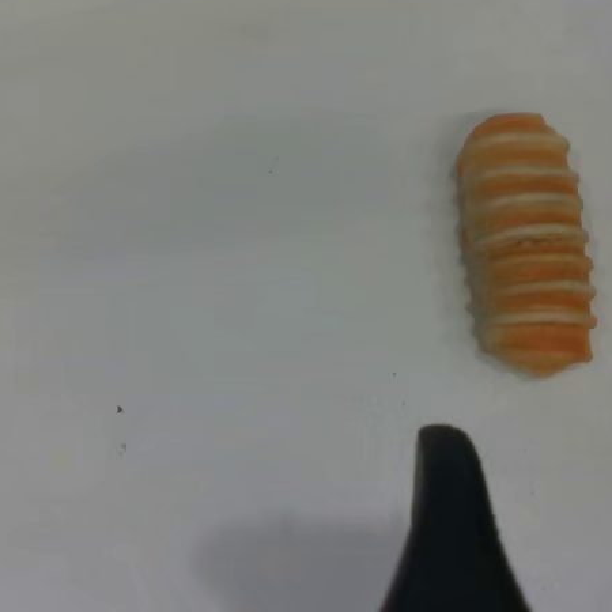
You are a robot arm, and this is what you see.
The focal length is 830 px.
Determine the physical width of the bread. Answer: 6.7cm
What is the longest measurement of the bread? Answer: 14.9cm
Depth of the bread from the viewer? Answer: 44.0cm
